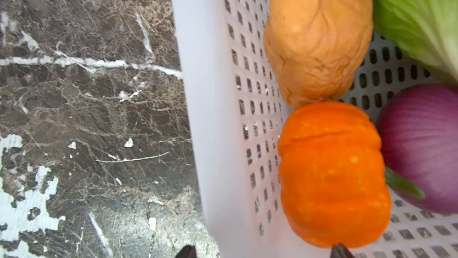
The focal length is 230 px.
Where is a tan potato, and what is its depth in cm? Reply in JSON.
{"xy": [319, 31], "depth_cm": 10.8}
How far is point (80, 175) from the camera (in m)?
0.204
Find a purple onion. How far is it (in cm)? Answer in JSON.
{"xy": [443, 151], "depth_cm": 11.8}
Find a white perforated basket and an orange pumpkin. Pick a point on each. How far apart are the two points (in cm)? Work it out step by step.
White perforated basket: at (206, 98), depth ≈ 8.7 cm
Orange pumpkin: at (333, 176), depth ≈ 10.3 cm
Offset in the image plane ≈ 6.1 cm
Depth offset = 10.3 - 8.7 = 1.6 cm
Distance = √(offset in the image plane² + depth offset²) = √(6.1² + 1.6²) = 6.3 cm
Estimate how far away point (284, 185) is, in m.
0.116
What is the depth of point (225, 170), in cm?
8.7
